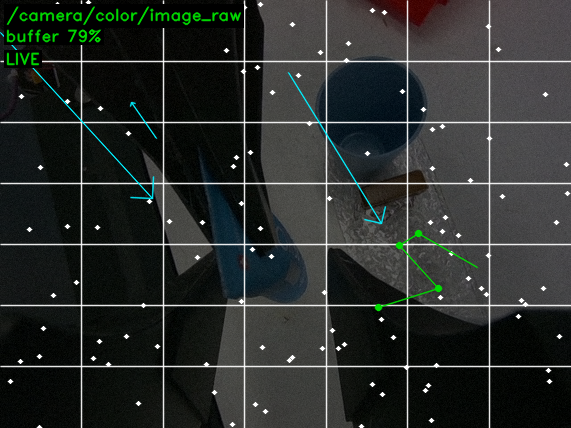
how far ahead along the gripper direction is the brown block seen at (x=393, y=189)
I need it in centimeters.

13.9

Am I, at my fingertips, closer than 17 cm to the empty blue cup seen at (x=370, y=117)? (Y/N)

N

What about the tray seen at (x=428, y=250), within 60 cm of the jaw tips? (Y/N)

Y

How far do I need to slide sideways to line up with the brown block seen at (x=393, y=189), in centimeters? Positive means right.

+10.2

